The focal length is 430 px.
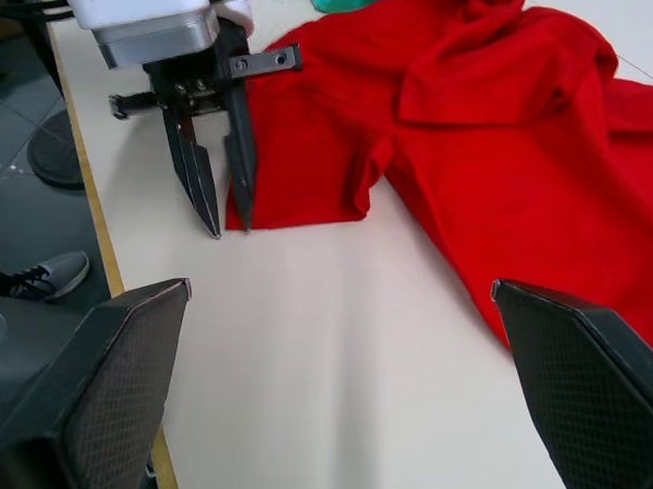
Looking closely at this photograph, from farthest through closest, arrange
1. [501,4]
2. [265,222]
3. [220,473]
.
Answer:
1. [501,4]
2. [265,222]
3. [220,473]

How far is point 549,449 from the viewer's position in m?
0.079

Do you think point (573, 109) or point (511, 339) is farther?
point (573, 109)

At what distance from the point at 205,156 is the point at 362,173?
89mm

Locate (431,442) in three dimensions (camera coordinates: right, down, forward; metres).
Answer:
(0.043, 0.081, 0.174)

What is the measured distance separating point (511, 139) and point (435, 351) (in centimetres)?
16.6

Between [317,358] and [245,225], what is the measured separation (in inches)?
3.26

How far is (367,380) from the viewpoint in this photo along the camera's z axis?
19.1 centimetres

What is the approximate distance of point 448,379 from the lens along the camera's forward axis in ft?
0.619

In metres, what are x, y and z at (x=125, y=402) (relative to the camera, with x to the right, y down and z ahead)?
(-0.032, 0.025, 0.067)

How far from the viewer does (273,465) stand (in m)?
0.173

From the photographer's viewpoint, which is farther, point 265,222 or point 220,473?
point 265,222

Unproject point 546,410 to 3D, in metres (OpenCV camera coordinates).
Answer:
(0.041, 0.031, 0.080)

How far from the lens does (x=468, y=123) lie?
285 mm

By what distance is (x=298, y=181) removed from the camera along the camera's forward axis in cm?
25.5

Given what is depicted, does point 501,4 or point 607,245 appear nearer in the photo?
point 607,245

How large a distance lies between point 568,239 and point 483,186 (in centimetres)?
5.6

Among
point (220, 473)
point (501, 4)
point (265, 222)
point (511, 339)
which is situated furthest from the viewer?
point (501, 4)

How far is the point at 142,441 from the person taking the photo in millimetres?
72

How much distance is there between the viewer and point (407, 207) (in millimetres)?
242

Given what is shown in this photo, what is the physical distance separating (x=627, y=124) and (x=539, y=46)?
0.079 meters

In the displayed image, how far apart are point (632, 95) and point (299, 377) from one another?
0.303 meters

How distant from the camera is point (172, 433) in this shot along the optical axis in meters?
0.182
